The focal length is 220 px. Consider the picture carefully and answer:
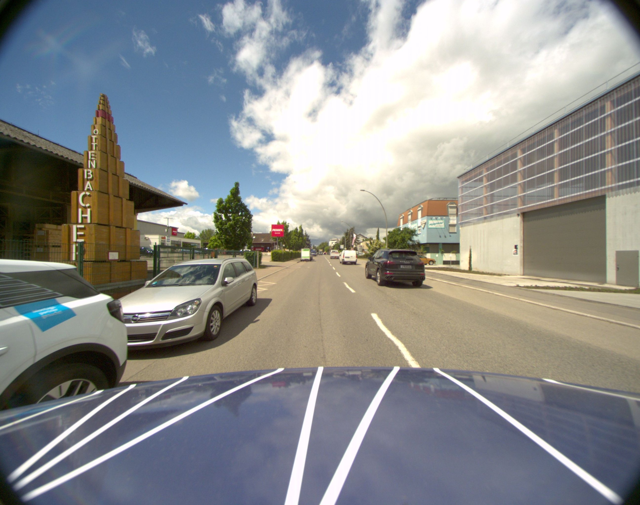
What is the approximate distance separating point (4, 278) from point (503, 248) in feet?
130

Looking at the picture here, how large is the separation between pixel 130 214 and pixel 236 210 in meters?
16.0

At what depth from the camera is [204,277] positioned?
637cm

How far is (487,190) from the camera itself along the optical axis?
84.0ft

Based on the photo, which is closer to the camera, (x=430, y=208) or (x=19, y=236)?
(x=19, y=236)

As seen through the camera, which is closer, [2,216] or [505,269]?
[2,216]

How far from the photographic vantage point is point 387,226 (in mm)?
29731

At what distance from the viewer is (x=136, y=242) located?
26.0 ft

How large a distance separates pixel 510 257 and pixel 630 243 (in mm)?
8801

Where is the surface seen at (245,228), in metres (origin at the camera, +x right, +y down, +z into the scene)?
(-7.97, -2.78, 23.69)

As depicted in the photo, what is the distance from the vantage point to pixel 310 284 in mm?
12100

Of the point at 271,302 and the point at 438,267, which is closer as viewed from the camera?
the point at 271,302

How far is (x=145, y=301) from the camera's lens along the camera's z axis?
4046mm

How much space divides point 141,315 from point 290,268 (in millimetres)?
20271

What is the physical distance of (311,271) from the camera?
1995 centimetres

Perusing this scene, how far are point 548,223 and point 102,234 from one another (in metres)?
28.6

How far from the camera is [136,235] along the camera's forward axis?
7912 millimetres

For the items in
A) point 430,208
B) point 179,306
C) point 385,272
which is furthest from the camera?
point 430,208

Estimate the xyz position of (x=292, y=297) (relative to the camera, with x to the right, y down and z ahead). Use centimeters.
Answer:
(-112, 164, 876)

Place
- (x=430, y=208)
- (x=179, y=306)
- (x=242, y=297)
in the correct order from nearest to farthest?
1. (x=179, y=306)
2. (x=242, y=297)
3. (x=430, y=208)

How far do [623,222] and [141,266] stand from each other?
26.1 m

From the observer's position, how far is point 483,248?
2612 centimetres

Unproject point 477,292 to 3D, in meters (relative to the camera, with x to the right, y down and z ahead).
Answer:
(6.64, 1.57, 9.57)
